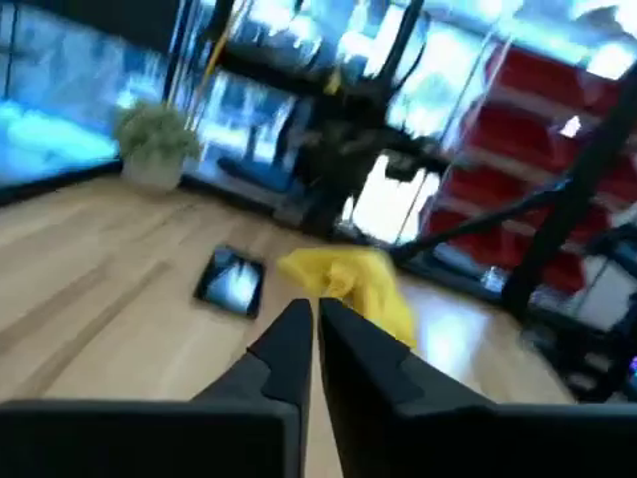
side-to-side offset of the black smartphone near (x=228, y=290) from fingertips

6.4 centimetres to the left

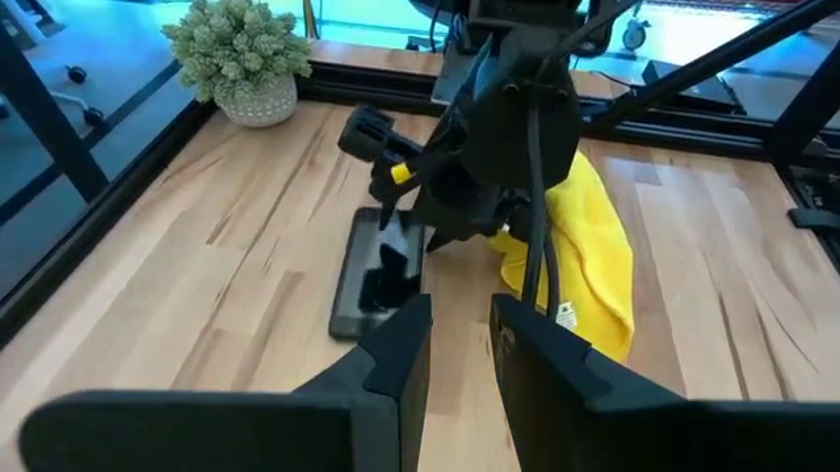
side-to-side offset of the black smartphone near (x=357, y=319) from fingertips

6.9 centimetres to the left

